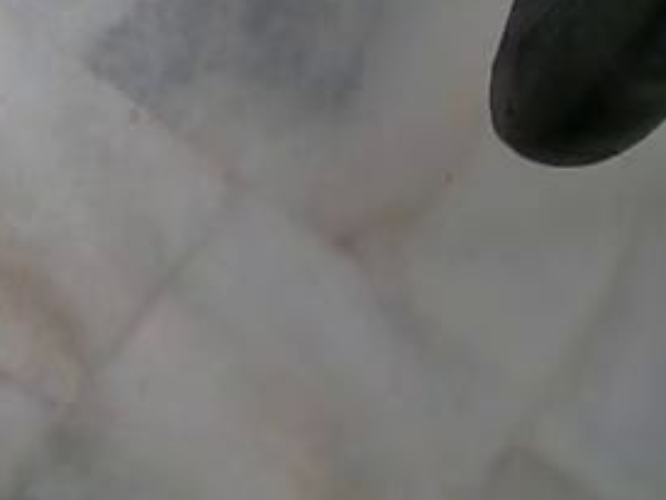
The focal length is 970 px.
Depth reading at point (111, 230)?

The depth is 628 mm.

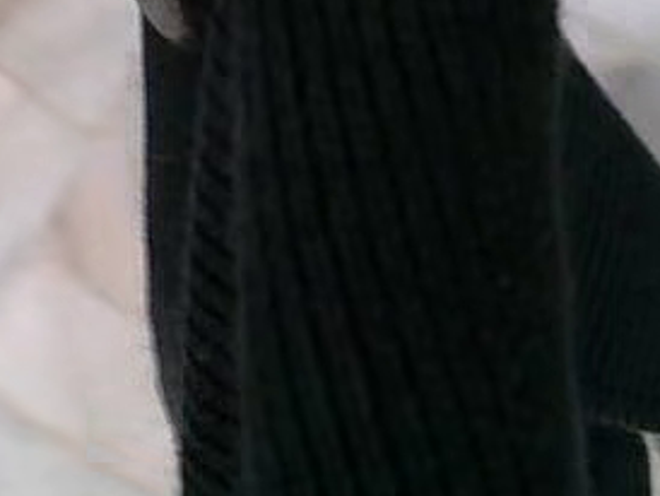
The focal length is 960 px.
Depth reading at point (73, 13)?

The depth is 844 mm.

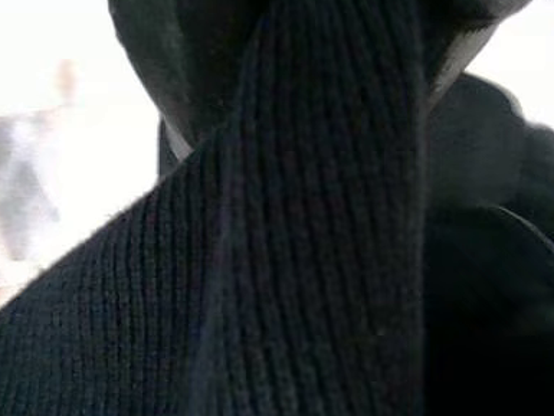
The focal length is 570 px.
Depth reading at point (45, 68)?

The depth is 829 mm.

